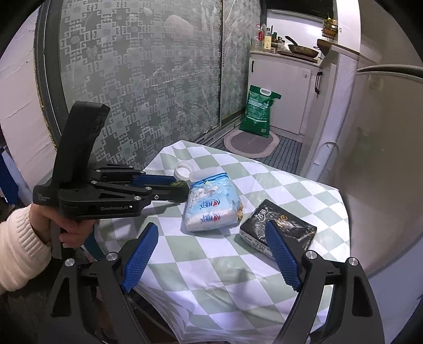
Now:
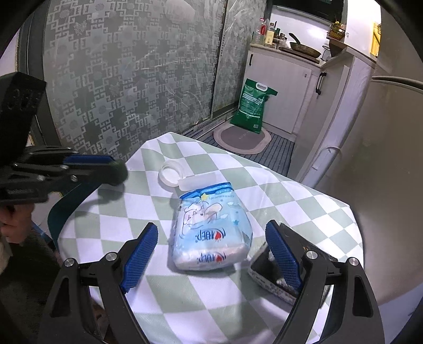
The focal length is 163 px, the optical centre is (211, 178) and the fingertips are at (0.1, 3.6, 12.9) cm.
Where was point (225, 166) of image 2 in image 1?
[225, 162]
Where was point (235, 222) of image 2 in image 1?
[227, 194]
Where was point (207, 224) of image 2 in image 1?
[208, 197]
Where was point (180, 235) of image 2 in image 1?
[190, 206]
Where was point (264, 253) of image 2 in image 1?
[250, 218]
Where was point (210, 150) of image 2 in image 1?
[213, 152]
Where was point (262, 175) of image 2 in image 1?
[255, 167]
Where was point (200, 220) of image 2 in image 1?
[204, 196]
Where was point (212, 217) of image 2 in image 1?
[212, 193]
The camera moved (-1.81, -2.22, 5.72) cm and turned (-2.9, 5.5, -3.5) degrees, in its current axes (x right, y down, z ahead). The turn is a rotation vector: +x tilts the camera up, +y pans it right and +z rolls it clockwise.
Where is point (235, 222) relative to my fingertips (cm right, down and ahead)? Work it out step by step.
Match in image 1: (227, 194)
Lens distortion: small
Without the rotation = (227, 194) rotated by (2.9, -5.5, 3.5) degrees = (211, 186)
Shift in y = 186 - 222 = -36 px
Pixels from centre = 186 - 178 = 8 px
Depth = (focal length × move down - pixels from centre × move ahead) / shift = (163 × (-2.22) - 8 × 5.72) / (-36) = (-361.86 - 45.76) / (-36) = -407.62 / (-36) = 11.3 cm
Right of the camera = (x - centre x) × depth / focal length = (235 - 211) × 11.3 / 163 = 1.7 cm
Down from the camera = (y - centre y) × depth / focal length = (222 - 178) × 11.3 / 163 = 3.1 cm
Offset = (right, down, depth) - fingertips = (1.7, 3.1, 11.3) - (0.1, 3.6, 12.9) = (1.6, -0.5, -1.6) cm
If I closed now, would that point be between the fingertips? yes
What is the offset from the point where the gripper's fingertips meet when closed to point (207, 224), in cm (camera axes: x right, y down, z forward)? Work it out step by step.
Match in image 1: (208, 197)
Lens distortion: small
Without the rotation = (208, 197) rotated by (2.9, -5.5, 3.5) degrees = (191, 188)
Shift in y = 188 - 224 = -36 px
Pixels from centre = 188 - 178 = 10 px
Depth = (focal length × move down - pixels from centre × move ahead) / shift = (163 × (-2.22) - 10 × 5.72) / (-36) = (-361.86 - 57.2) / (-36) = -419.06 / (-36) = 11.6 cm
Right of the camera = (x - centre x) × depth / focal length = (207 - 211) × 11.6 / 163 = -0.3 cm
Down from the camera = (y - centre y) × depth / focal length = (224 - 178) × 11.6 / 163 = 3.3 cm
Offset = (right, down, depth) - fingertips = (-0.3, 3.3, 11.6) - (0.1, 3.6, 12.9) = (-0.4, -0.3, -1.3) cm
If I closed now, would that point be between the fingertips? yes
